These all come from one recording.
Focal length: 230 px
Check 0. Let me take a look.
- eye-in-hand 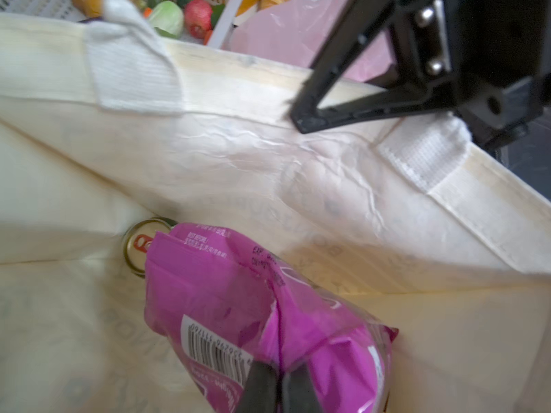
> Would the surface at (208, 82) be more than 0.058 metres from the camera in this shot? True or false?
True.
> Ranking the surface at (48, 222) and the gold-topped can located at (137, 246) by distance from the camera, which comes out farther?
The gold-topped can located at (137, 246).
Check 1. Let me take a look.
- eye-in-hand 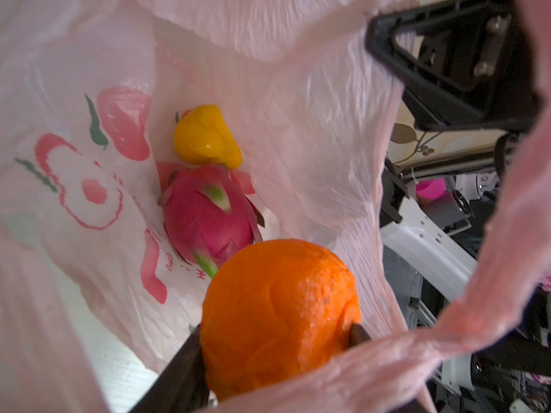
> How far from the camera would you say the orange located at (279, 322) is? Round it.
0.07 metres.
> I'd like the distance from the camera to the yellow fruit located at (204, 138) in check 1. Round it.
0.25 metres.
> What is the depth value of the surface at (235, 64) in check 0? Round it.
0.11 metres.
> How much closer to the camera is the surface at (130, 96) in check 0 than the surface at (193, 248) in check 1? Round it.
0.10 metres.
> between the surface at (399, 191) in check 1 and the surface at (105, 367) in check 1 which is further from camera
The surface at (399, 191) in check 1.
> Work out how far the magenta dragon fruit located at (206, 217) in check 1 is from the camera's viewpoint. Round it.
0.21 metres.
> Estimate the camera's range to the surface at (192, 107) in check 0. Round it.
0.12 metres.
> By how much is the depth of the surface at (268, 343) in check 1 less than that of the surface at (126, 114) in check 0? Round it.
0.05 metres.
